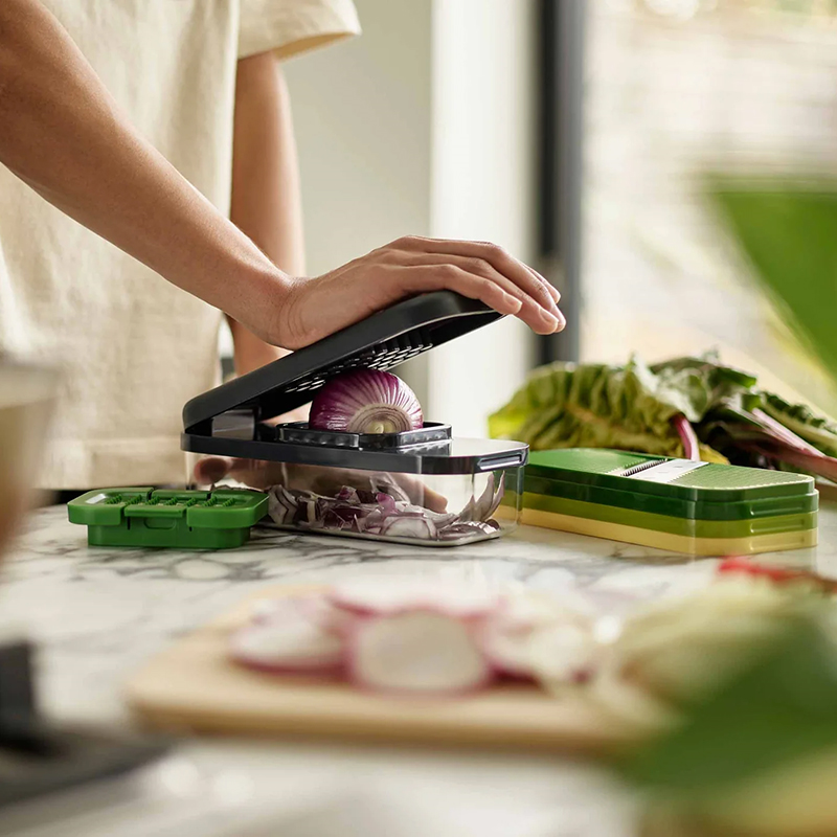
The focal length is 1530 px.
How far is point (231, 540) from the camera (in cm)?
102.7
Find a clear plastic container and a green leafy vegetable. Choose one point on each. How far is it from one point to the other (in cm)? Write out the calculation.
Clear plastic container: pixel (364, 464), depth ≈ 103.1 cm
Green leafy vegetable: pixel (602, 408), depth ≈ 133.7 cm
Difference in the image plane ≈ 20.1 cm
Depth difference = 133.7 - 103.1 = 30.6 cm
Straight-line distance = √(difference in the image plane² + depth difference²) = √(20.1² + 30.6²) = 36.6 cm
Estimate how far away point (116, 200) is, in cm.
111.7
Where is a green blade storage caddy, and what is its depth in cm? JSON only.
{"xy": [670, 501], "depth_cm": 103.2}
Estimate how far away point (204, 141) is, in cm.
148.8
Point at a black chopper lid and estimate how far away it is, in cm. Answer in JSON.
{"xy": [340, 357], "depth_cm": 104.2}
